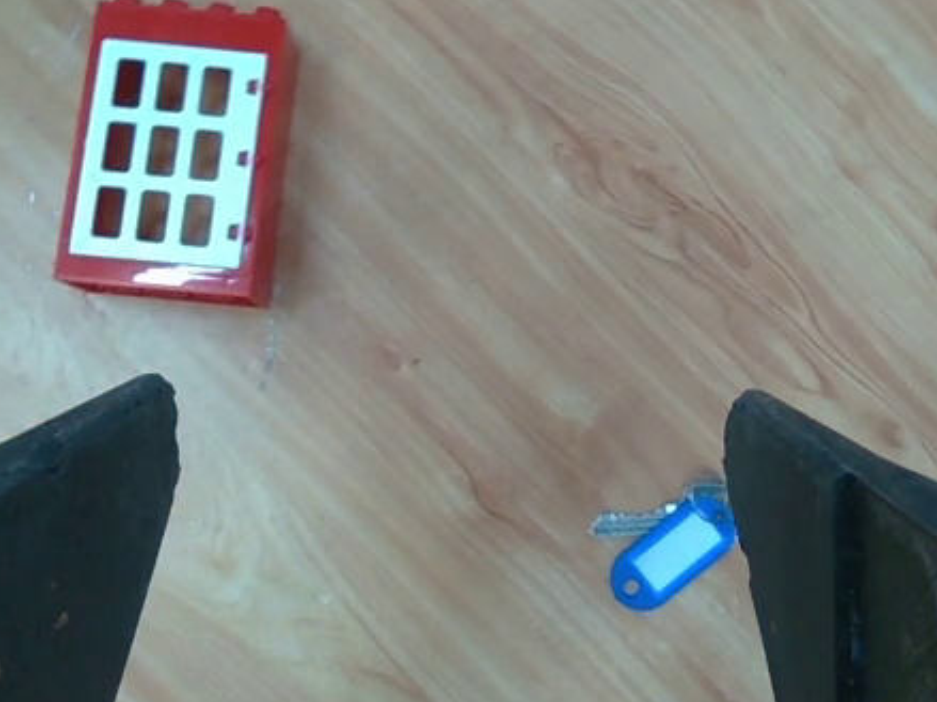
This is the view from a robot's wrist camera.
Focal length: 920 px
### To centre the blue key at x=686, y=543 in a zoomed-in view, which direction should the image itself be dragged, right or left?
left

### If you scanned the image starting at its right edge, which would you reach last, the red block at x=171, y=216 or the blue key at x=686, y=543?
the red block

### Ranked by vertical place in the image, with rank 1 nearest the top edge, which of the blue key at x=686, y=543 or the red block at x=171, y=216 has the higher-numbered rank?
the blue key

